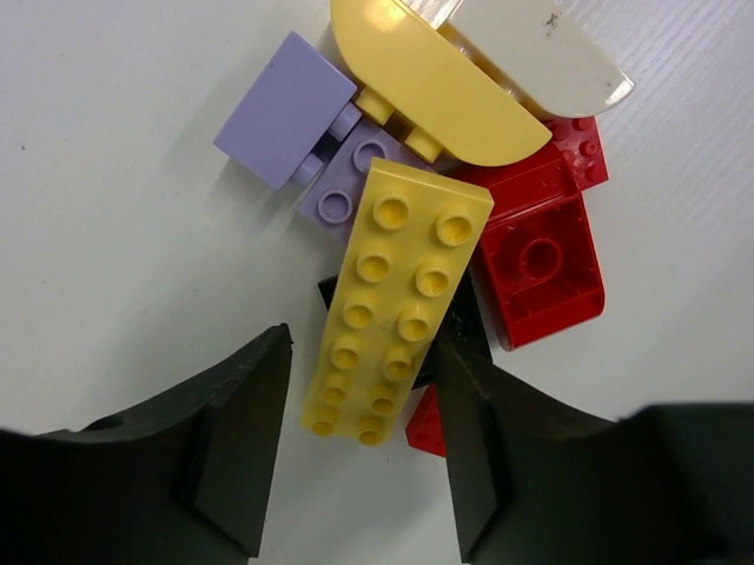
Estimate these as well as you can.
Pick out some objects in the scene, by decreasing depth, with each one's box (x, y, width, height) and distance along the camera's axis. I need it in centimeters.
1. red toy brick: [405, 385, 40, 73], 16.3 cm
2. red toy brick: [456, 142, 148, 208], 13.8 cm
3. red toy brick: [545, 118, 64, 73], 13.7 cm
4. purple toy brick: [298, 118, 133, 124], 12.7 cm
5. yellow toy brick: [302, 159, 190, 286], 11.7 cm
6. purple toy brick: [214, 33, 147, 157], 10.7 cm
7. yellow toy brick: [331, 0, 219, 166], 10.6 cm

